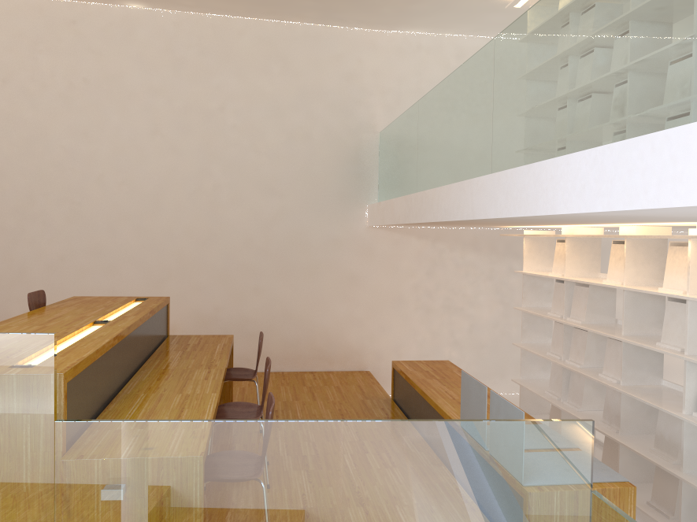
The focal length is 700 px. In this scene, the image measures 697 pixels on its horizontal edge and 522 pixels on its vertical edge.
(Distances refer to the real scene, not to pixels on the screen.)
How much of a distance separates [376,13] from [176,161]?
8.16 feet

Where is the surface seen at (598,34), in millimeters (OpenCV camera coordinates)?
(936, -848, 2594)

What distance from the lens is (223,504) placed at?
8.47 ft

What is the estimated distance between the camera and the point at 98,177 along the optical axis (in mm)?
7054

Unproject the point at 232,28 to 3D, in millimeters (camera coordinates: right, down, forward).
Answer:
(-1183, -2376, 7161)

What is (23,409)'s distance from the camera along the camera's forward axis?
2.53 metres

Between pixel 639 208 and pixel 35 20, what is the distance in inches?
261

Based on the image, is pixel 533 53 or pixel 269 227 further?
pixel 269 227

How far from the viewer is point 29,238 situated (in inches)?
275

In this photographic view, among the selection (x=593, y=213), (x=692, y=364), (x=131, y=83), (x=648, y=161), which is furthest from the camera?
(x=131, y=83)

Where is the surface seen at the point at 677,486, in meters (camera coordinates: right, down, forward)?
(1.91, 1.31, 4.01)

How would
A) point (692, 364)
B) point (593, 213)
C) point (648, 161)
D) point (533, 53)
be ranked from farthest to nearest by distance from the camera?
point (692, 364) → point (533, 53) → point (593, 213) → point (648, 161)

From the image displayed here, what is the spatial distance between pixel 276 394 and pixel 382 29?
3898 mm

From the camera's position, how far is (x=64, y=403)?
105 inches

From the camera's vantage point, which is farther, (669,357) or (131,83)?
(669,357)

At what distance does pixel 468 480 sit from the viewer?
263cm

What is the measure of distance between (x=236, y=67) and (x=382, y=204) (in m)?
2.17

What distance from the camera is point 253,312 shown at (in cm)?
731

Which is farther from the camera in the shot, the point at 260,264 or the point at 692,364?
the point at 260,264

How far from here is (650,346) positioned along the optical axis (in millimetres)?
4091

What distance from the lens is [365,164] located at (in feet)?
24.2

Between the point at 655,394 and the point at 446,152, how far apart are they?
6.68 ft

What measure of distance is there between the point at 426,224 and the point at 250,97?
2558mm
